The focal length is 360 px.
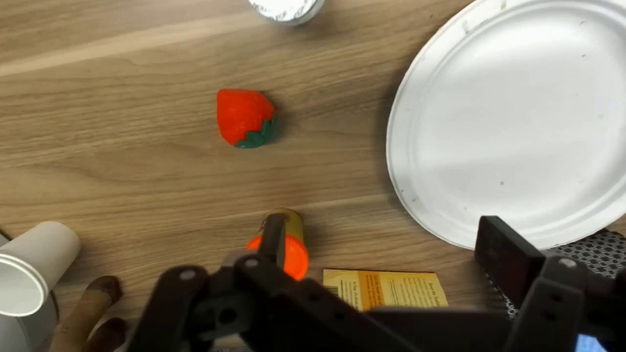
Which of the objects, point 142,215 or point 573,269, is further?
point 142,215

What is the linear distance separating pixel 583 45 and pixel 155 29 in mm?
309

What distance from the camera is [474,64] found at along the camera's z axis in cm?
26.5

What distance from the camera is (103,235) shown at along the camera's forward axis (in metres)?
0.347

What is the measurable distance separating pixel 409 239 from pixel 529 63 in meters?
0.174

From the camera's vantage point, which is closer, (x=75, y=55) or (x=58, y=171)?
(x=75, y=55)

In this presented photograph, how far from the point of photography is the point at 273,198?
32.2cm

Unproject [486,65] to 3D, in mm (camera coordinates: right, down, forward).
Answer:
(127, -84, 266)

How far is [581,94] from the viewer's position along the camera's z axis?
0.272 m

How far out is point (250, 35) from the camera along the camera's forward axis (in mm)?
264

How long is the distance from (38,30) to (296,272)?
265 millimetres

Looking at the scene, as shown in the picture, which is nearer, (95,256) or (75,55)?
(75,55)

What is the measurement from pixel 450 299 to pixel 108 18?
389 mm

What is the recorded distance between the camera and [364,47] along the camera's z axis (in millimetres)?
265

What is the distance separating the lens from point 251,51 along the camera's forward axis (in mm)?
269

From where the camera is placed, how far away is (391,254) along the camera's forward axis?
344 millimetres

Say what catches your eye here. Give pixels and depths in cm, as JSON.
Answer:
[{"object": "red strawberry", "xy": [244, 117], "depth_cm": 24.7}]

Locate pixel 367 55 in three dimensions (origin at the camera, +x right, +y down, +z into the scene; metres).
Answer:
(0.039, -0.092, 0.267)
